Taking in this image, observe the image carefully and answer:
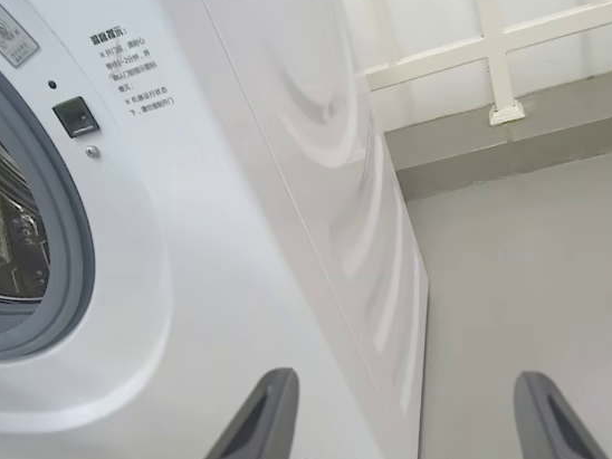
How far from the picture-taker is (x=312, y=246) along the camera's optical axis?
405mm

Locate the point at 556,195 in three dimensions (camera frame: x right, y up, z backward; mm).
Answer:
(421, 59, -878)

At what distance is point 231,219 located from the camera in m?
0.347

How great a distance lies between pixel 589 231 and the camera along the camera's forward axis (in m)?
0.767

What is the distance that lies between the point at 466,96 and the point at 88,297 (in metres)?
0.872

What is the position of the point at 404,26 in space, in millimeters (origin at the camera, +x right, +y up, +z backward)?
(188, 379, -1049)

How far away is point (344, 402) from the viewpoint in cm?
41.1

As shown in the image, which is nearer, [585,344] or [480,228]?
[585,344]

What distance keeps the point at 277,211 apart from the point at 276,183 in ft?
0.069

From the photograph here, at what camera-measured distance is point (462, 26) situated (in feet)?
3.344

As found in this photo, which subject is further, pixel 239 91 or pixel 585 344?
pixel 585 344

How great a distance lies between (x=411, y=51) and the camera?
1067 millimetres

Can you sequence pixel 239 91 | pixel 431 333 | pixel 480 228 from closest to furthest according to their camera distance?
pixel 239 91 < pixel 431 333 < pixel 480 228

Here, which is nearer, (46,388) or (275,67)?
(275,67)

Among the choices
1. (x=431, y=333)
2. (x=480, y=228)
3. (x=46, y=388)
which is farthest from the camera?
(x=480, y=228)

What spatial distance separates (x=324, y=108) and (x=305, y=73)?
3.9 cm

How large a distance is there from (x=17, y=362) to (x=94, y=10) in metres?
0.330

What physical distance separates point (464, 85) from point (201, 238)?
2.835 feet

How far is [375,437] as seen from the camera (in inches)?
16.98

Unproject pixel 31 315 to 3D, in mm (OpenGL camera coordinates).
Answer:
(-217, -70, -463)

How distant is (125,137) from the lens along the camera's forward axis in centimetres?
33.9

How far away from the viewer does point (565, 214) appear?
32.53 inches

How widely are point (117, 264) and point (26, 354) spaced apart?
0.153m
